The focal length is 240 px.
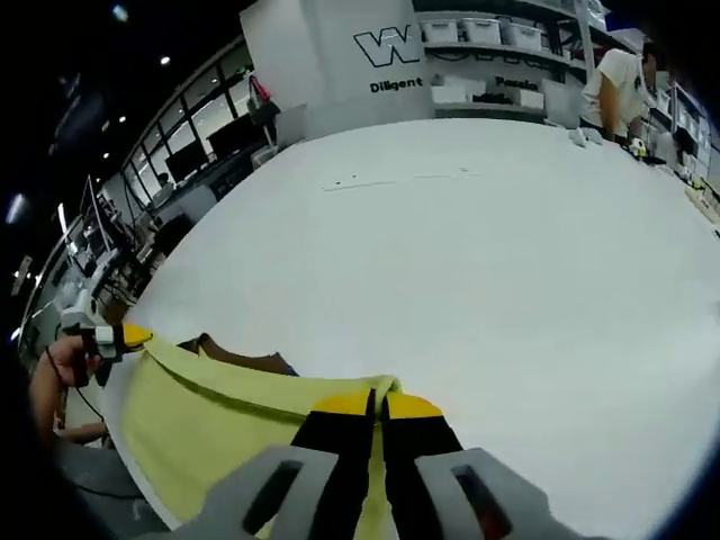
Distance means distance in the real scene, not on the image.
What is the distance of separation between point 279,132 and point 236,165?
1.795ft

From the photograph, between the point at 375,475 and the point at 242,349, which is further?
the point at 242,349

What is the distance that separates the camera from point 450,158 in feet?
1.337

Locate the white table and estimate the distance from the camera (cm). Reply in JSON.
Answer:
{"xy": [473, 259], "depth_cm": 21.5}

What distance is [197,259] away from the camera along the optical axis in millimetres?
370

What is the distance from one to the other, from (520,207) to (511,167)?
0.155 metres

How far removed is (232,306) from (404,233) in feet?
0.730

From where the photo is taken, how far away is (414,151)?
0.471 meters

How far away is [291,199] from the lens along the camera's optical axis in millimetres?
422

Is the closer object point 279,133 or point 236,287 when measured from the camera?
point 236,287

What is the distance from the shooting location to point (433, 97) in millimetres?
1383

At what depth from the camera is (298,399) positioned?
122 mm

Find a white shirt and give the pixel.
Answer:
[621,83]

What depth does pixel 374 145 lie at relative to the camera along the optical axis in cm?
57.3

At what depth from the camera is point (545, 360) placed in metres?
0.132

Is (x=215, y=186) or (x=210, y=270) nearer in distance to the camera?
(x=210, y=270)

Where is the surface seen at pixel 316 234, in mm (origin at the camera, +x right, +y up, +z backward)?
(-78, 63, -307)

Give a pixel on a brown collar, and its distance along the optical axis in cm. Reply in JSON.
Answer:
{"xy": [242, 359], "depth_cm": 18.8}

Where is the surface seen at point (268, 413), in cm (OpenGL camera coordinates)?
(-7.1, -8.8, -12.9)

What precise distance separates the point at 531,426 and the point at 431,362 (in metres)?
0.087
